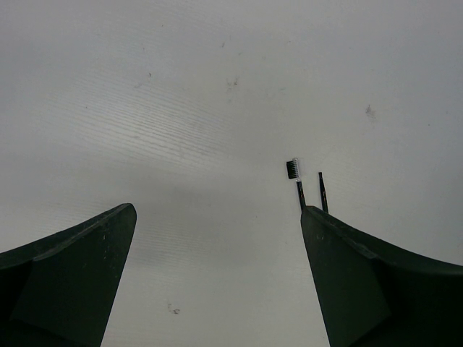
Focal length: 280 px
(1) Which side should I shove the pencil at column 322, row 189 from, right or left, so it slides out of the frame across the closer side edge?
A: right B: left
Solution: B
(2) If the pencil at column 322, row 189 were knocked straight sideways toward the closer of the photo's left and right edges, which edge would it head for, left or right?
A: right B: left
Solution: A
